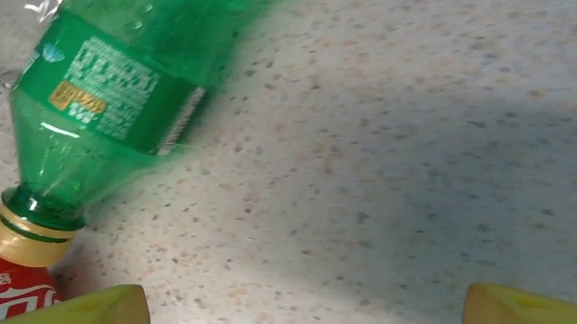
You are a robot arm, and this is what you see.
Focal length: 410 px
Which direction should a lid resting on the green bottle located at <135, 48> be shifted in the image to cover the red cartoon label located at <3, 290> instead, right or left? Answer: left
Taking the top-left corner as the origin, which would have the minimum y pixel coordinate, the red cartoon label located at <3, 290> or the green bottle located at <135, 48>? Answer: the green bottle
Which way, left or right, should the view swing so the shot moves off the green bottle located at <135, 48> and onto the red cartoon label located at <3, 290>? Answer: left
